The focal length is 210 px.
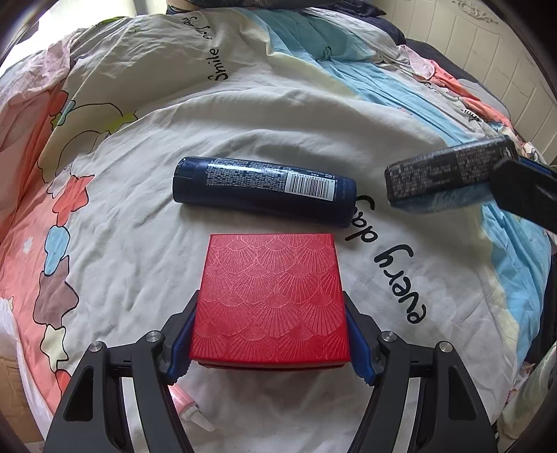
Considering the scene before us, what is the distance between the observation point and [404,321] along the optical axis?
0.121 m

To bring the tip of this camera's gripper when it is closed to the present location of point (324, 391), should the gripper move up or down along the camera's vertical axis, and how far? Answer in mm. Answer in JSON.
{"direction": "down", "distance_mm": 58}

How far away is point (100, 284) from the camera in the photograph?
133 mm

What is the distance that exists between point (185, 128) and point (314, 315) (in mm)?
234

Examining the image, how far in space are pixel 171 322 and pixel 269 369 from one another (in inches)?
1.82

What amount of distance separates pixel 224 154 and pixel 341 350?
179 mm

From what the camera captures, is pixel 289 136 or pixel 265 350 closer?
pixel 265 350

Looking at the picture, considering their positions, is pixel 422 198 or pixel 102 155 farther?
pixel 102 155

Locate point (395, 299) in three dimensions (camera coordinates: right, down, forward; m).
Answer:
(0.088, 0.043, 0.128)

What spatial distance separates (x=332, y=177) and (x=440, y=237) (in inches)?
4.60

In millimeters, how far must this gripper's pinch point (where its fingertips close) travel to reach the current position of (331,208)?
67

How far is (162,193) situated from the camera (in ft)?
0.554

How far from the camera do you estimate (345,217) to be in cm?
13.6

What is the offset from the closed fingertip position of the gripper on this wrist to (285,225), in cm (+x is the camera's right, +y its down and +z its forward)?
(1.1, -4.5, 2.3)

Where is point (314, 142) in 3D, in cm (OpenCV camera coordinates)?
(3.8, -8.4, 17.0)

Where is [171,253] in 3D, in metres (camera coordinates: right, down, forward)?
(-0.073, 0.011, 0.146)

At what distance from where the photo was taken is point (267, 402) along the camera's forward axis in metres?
0.100

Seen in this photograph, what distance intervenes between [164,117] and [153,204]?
0.444 feet

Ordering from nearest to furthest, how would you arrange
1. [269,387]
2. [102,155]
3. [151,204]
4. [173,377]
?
[173,377]
[269,387]
[151,204]
[102,155]

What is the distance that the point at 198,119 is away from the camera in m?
0.207

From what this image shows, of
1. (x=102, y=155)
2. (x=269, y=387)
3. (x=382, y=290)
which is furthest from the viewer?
(x=102, y=155)

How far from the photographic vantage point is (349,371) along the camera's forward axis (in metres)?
0.108

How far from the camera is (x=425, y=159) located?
6.4 cm

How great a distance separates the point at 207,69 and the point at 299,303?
0.361 meters

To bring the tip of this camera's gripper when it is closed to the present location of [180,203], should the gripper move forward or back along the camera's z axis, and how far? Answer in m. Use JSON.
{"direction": "forward", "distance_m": 0.034}

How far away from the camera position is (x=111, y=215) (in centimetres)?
16.1

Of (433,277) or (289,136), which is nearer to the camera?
(433,277)
